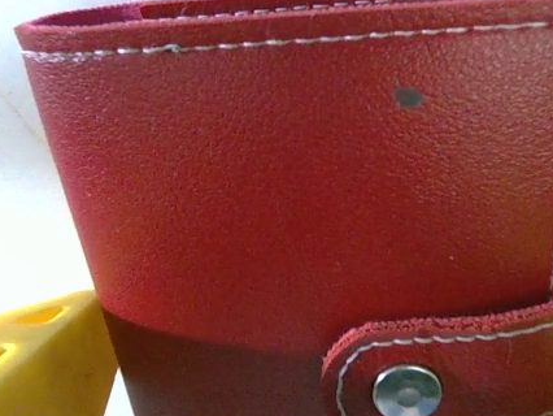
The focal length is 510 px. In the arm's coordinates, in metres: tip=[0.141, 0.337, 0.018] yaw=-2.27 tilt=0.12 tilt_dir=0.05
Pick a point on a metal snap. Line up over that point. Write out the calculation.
Metal snap: at (406, 394)
Where the gripper would land: (332, 317)
Error right in the image ≈ 0.012 m
Error up in the image ≈ 0.007 m, ignoring height (the point only appears below the landing spot because of the viewpoint)
Image right, in the arm's axes = (cos(yaw), sin(yaw)) = (cos(-2.27), sin(-2.27)) = (-0.644, -0.765)
Image up, in the arm's axes = (-sin(yaw), cos(yaw)) = (0.765, -0.644)
Move = error right × image right + error up × image up = 0.012 × (-0.644, -0.765) + 0.007 × (0.765, -0.644) = (-0.002, -0.014) m
Target = tip + move = (0.141, 0.337) + (-0.002, -0.014) = (0.139, 0.323) m
Distance to move = √((-0.002)² + (-0.014)²) = 0.014 m
Already lined up (within 0.02 m)? 0.014 < 0.02, so yes
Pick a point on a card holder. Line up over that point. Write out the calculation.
Card holder: at (313, 174)
Where the gripper would land: (332, 317)
Error right in the image ≈ -0.001 m
Error up in the image ≈ 0.037 m
Image right, in the arm's axes = (cos(yaw), sin(yaw)) = (cos(-2.27), sin(-2.27)) = (-0.644, -0.765)
Image up, in the arm's axes = (-sin(yaw), cos(yaw)) = (0.765, -0.644)
Move = error right × image right + error up × image up = -0.001 × (-0.644, -0.765) + 0.037 × (0.765, -0.644) = (0.029, -0.023) m
Target = tip + move = (0.141, 0.337) + (0.029, -0.023) = (0.170, 0.314) m
Distance to move = √(0.029² + (-0.023)²) = 0.037 m
Already lined up (within 0.02 m)? 0.037 ≥ 0.02, so no
